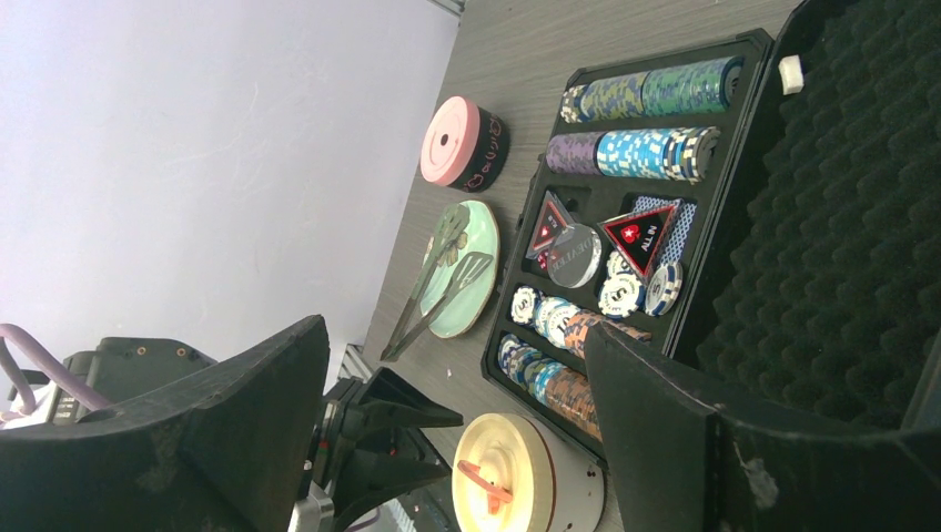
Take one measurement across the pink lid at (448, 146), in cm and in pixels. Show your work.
Real span ~ 11.7 cm
Endpoints: (434, 182), (467, 99)
Span in pixels = sqrt((467 - 434)**2 + (182 - 99)**2) = 89 px
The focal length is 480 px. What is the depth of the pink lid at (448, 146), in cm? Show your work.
Depth = focal length * real span / span in pixels = 480 * 11.7 / 89 = 63.1 cm
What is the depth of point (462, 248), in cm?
69.1
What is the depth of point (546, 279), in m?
0.456
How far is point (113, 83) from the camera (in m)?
0.734
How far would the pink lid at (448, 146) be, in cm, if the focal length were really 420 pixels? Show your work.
Depth = focal length * real span / span in pixels = 420 * 11.7 / 89 = 55.2 cm
